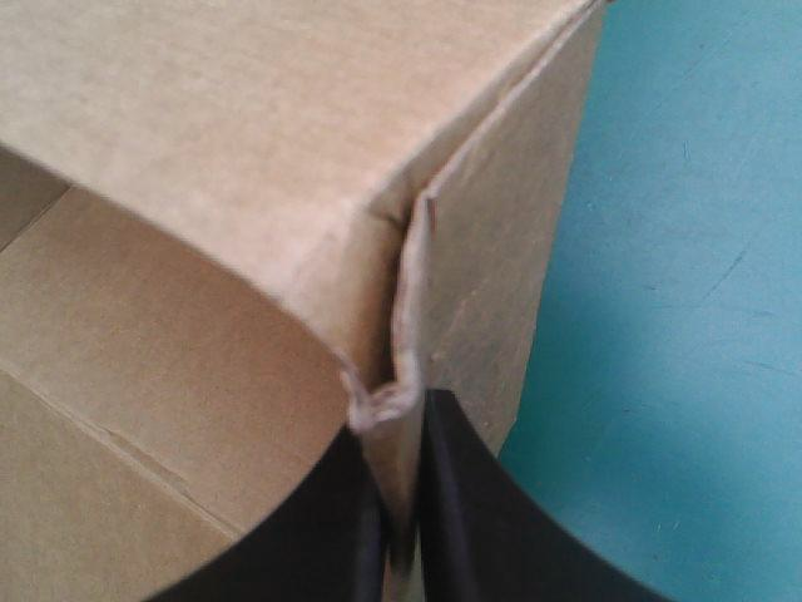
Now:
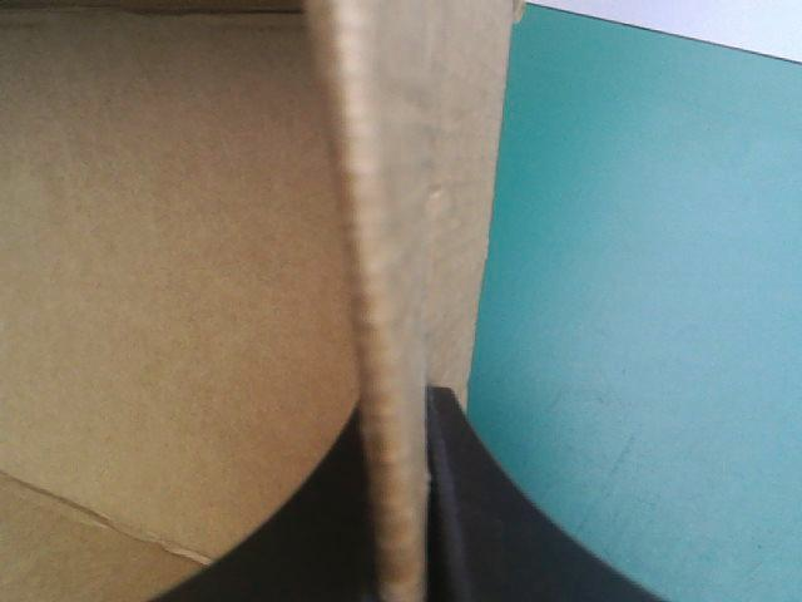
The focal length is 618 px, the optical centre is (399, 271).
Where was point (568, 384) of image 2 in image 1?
out of view
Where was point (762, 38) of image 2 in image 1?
out of view
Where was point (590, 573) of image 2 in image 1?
on the gripper
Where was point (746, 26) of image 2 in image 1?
out of view
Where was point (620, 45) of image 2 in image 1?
out of view
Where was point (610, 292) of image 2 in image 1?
out of view
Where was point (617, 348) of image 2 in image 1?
out of view
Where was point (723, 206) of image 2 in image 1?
out of view
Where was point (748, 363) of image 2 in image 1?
out of view
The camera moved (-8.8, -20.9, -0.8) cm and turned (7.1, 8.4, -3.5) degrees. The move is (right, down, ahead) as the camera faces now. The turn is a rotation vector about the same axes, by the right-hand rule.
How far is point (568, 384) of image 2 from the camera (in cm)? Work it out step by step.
Same point in image 1: out of view, so can't triangulate
Depth ≈ 38.1 cm
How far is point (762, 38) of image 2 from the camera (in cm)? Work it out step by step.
Same point in image 1: out of view, so can't triangulate
Depth ≈ 43.0 cm
